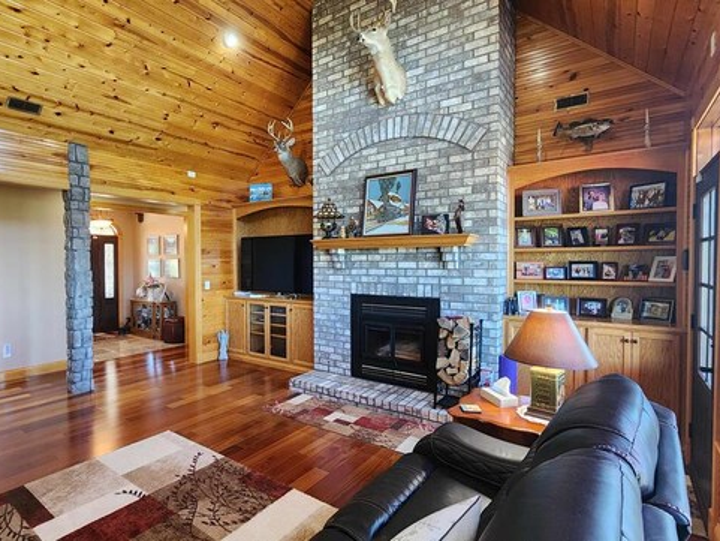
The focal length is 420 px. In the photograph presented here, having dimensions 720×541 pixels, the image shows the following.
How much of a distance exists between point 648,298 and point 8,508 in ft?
16.0

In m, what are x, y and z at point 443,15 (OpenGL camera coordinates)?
(0.77, 2.41, -4.07)

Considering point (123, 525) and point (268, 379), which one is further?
point (268, 379)

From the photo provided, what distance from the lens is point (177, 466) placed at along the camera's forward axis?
2.79 m

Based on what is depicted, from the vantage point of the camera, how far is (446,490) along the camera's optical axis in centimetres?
179

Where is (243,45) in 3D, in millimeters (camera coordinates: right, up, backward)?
(-1293, 2461, -4486)

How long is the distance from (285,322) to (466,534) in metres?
4.57

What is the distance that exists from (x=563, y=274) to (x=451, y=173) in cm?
141

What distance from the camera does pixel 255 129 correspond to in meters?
5.59

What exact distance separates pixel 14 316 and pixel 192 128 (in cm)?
322

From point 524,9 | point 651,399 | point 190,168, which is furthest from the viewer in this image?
point 190,168

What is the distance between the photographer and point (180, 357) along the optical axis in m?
5.96

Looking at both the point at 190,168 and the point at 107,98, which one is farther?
the point at 190,168

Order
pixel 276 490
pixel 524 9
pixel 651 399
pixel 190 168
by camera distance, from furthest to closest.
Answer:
1. pixel 190 168
2. pixel 524 9
3. pixel 651 399
4. pixel 276 490

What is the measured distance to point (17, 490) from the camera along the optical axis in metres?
2.39

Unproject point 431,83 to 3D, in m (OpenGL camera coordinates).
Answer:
(0.67, 1.82, -4.16)

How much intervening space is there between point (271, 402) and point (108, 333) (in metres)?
5.46

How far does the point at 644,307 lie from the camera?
385cm

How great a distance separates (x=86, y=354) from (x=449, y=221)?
13.3 ft

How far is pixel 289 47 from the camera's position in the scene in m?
5.00

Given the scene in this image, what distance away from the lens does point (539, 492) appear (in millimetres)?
854

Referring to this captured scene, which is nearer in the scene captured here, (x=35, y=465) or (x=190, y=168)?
(x=35, y=465)

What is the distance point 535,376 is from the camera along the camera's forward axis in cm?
247
